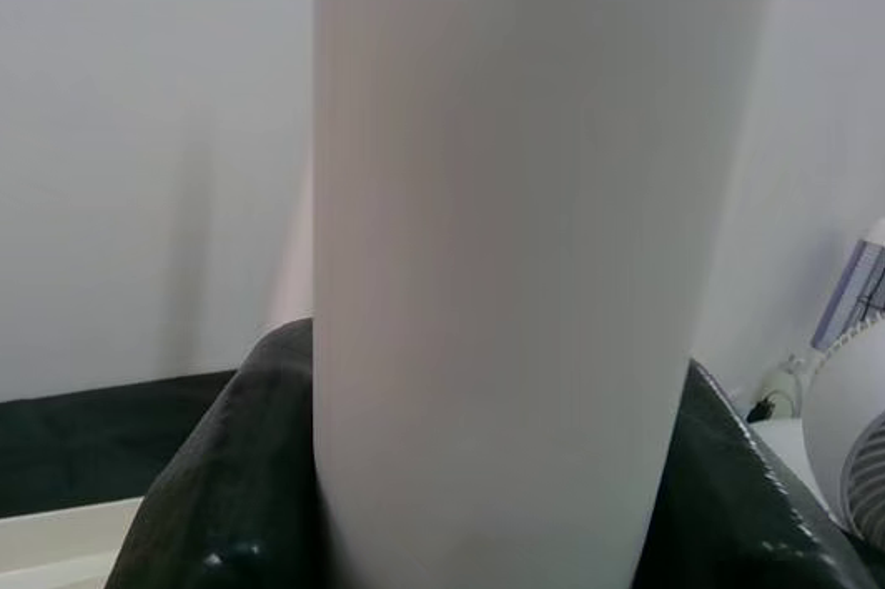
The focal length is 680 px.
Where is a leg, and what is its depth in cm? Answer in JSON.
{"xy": [521, 277], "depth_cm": 5.3}
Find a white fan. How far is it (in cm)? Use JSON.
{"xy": [864, 426], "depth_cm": 57.1}
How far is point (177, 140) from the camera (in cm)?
53.5
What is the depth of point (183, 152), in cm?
54.0
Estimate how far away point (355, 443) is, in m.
0.058
